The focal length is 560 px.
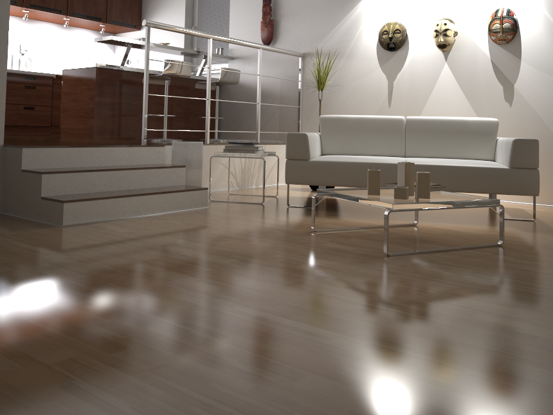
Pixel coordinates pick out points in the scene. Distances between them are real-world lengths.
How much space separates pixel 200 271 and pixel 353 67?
4122 millimetres

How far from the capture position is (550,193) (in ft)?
16.3

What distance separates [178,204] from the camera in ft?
13.2

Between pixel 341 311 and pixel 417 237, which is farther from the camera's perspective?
pixel 417 237

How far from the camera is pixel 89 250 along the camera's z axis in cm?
273

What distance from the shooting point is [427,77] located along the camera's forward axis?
18.0ft

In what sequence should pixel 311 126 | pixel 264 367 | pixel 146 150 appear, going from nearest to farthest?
pixel 264 367 < pixel 146 150 < pixel 311 126

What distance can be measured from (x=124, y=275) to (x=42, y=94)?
548 cm

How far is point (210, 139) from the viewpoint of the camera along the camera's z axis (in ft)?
21.0

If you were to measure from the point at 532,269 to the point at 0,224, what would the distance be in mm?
2857

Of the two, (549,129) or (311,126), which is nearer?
(549,129)

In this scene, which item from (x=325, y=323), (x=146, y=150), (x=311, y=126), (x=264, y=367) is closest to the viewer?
(x=264, y=367)

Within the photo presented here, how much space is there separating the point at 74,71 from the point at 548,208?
478 centimetres

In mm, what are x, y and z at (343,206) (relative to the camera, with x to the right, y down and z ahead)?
(526, -11, 4556)

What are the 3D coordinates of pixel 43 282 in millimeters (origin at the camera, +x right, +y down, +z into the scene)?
(-877, 276, 2179)

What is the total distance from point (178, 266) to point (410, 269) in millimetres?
1006

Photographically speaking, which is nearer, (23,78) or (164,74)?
(164,74)

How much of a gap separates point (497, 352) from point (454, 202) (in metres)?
1.42

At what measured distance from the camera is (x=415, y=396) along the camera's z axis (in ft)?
4.52

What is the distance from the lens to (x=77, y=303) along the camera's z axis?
1946 mm

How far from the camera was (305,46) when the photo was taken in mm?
6312

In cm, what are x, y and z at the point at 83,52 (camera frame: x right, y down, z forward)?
(-286, -227, 803)

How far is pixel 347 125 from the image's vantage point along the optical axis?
15.7 feet
